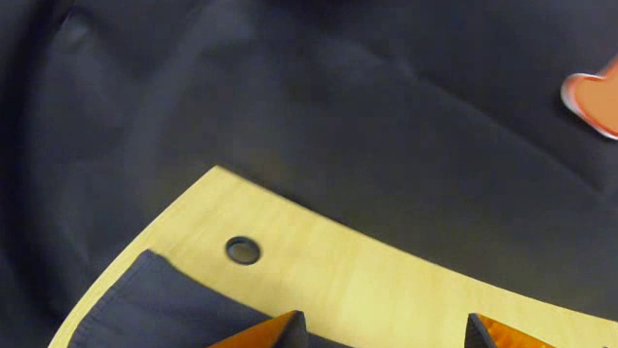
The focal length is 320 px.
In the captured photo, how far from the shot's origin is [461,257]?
0.512 m

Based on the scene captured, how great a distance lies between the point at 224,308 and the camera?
359 mm

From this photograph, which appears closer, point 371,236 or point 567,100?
point 567,100

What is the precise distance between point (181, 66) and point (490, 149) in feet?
1.748

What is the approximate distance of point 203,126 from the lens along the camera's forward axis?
1.877ft

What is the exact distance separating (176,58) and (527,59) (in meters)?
0.546

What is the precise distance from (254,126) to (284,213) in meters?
0.185

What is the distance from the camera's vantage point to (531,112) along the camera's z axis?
310 mm

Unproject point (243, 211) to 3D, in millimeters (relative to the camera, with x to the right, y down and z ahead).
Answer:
(-118, 72, 542)

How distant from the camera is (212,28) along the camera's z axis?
45.5 centimetres

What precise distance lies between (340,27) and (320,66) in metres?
0.070

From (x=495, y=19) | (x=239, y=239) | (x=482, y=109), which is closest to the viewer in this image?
(x=495, y=19)

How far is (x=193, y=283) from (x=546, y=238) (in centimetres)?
56.3

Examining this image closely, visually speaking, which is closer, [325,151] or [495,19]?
[495,19]

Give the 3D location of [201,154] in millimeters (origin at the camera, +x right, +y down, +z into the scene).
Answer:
(-223, -47, 615)

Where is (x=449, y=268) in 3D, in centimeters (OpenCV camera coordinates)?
(27.1, 21.3, 54.1)

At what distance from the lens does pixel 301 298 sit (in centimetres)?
41.4

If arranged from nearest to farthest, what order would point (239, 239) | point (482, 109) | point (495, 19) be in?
point (495, 19), point (482, 109), point (239, 239)

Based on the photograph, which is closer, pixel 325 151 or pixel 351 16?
pixel 351 16

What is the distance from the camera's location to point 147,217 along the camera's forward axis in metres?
0.660

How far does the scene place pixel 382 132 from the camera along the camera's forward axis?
1.420 ft

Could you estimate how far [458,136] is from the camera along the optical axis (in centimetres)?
38.2
